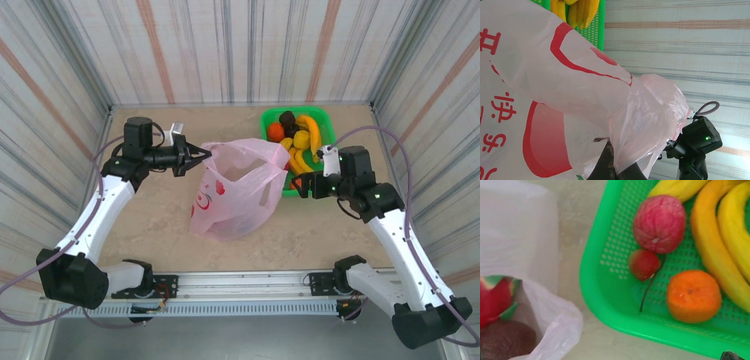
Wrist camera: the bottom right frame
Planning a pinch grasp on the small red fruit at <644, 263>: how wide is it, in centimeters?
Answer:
Maybe 3.9 centimeters.
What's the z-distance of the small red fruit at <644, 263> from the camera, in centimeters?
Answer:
Looks like 30.3 centimeters.
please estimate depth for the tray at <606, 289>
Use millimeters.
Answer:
Close to 268 millimeters.
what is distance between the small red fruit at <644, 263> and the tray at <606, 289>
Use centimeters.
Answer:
roughly 6.8 centimeters
